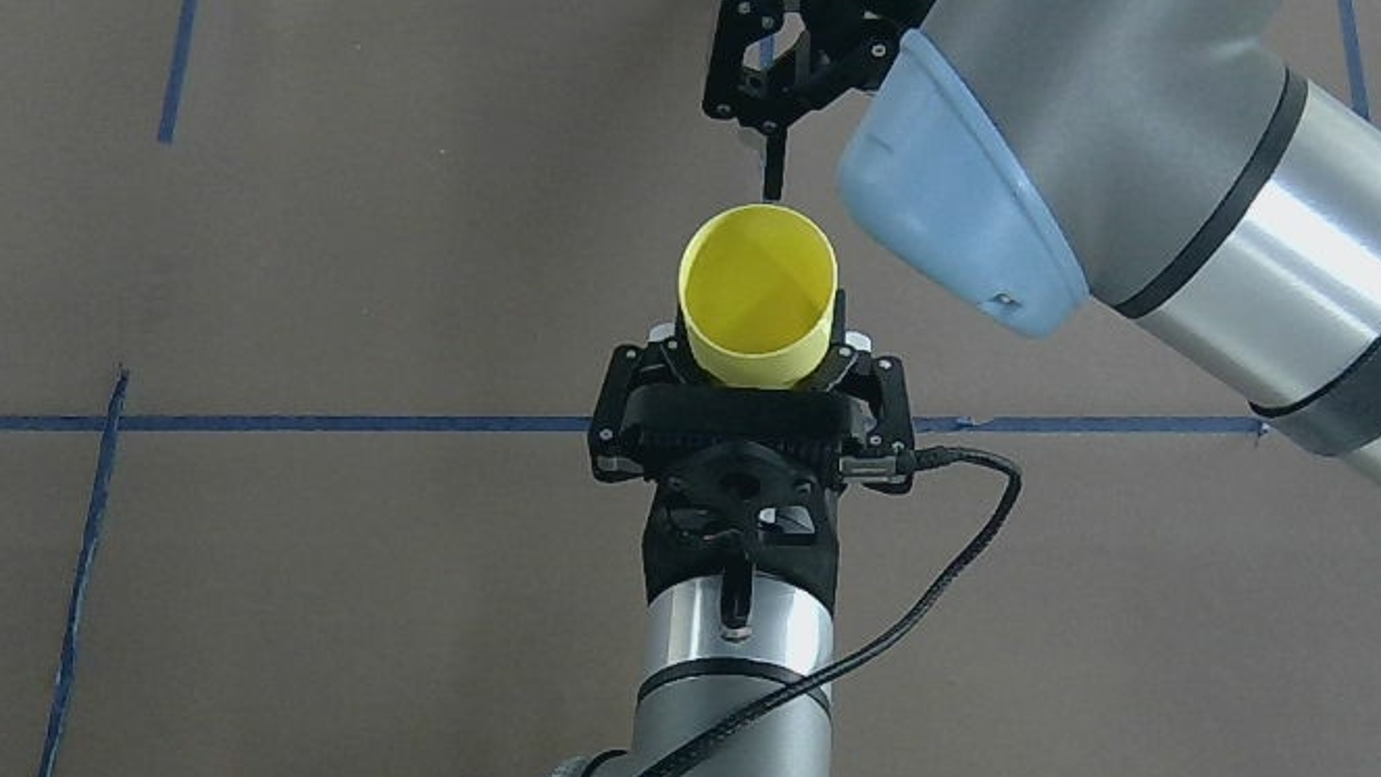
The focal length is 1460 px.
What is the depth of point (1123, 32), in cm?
34.7
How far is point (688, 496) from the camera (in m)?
0.525
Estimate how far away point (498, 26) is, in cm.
100.7
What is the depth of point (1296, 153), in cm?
36.0
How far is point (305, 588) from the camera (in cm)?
85.6
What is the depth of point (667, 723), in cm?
52.6
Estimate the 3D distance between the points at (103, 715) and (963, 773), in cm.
48.9
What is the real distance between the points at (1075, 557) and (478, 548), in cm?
35.6
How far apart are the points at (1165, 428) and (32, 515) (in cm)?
68.7
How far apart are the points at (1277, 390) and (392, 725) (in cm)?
58.0
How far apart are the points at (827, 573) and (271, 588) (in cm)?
43.3
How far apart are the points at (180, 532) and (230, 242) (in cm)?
20.4
